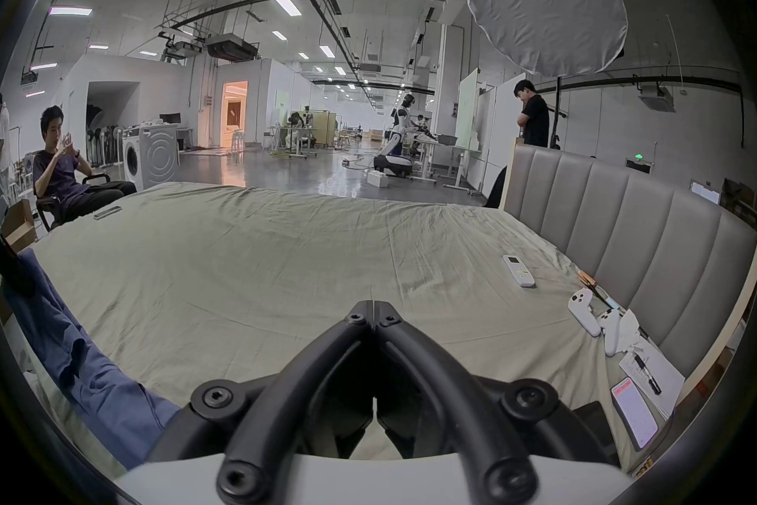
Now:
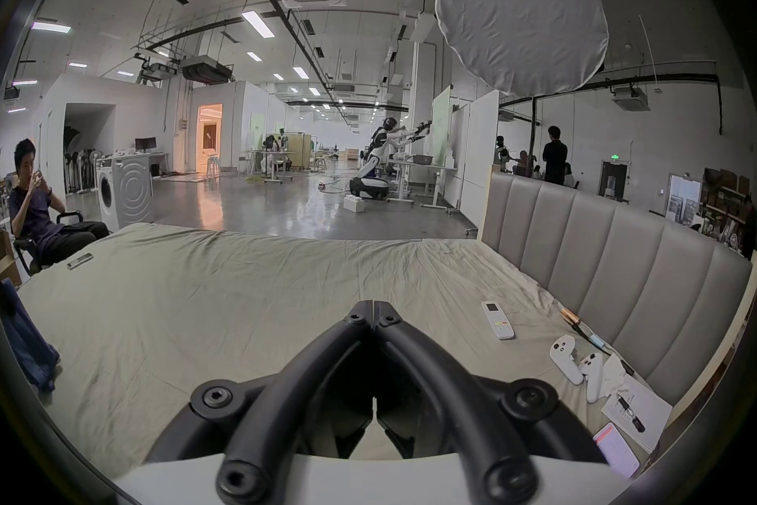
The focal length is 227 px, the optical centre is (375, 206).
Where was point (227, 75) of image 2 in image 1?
[253, 53]
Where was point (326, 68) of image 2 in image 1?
[352, 48]
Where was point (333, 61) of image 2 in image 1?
[359, 41]
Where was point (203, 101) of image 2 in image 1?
[228, 78]
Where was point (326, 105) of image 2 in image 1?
[351, 85]
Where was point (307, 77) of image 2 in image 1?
[333, 56]
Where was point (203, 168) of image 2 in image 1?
[227, 143]
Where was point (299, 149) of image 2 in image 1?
[323, 127]
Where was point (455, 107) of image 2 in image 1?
[481, 91]
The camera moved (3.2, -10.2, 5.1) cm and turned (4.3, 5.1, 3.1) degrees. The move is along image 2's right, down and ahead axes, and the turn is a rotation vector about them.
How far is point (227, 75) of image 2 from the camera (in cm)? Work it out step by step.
In image 1: (253, 53)
Lens distortion: too large to triangulate
Depth ~ 543.6 cm
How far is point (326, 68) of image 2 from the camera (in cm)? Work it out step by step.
In image 1: (352, 48)
Lens distortion: too large to triangulate
Depth ~ 696.4 cm
